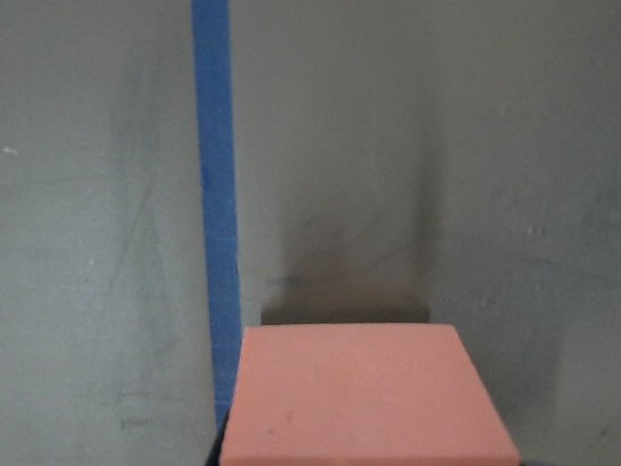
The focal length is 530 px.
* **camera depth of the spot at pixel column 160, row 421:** 181mm
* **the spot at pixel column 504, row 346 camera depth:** 170mm
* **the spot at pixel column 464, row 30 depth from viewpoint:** 145mm
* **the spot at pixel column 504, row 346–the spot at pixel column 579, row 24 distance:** 96mm
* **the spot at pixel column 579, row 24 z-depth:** 144mm
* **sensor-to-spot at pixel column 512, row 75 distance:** 148mm
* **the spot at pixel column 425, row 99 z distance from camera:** 150mm
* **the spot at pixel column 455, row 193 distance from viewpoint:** 157mm
